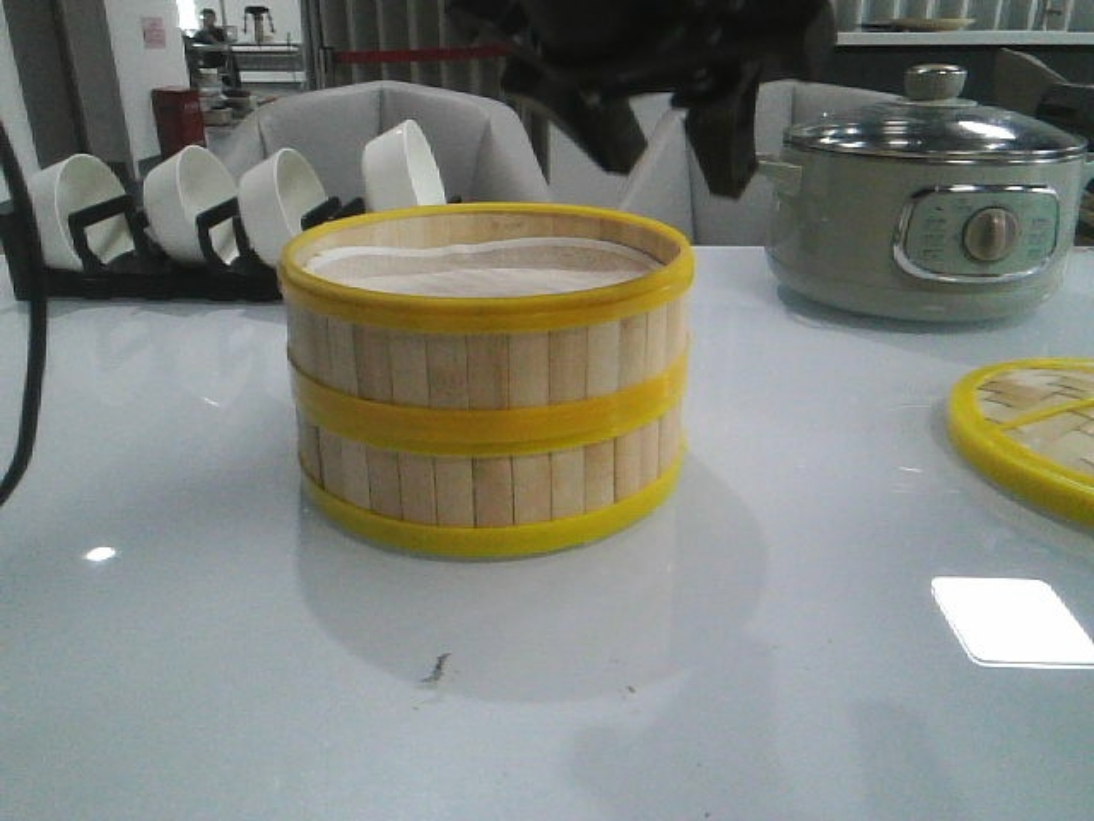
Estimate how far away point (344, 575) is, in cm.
39.6
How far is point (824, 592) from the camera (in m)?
0.38
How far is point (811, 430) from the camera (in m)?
0.53
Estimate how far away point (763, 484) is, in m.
0.47
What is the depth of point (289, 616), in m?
0.37
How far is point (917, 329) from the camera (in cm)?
69.3
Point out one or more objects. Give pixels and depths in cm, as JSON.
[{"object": "woven bamboo steamer lid", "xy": [1028, 423], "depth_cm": 47.3}, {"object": "black dish rack", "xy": [103, 243], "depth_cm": 84.9}, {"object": "grey electric cooking pot", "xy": [934, 206], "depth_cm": 62.8}]
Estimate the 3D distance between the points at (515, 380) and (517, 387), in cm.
0.3
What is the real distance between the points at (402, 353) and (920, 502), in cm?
28.8
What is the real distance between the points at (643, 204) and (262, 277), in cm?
48.3
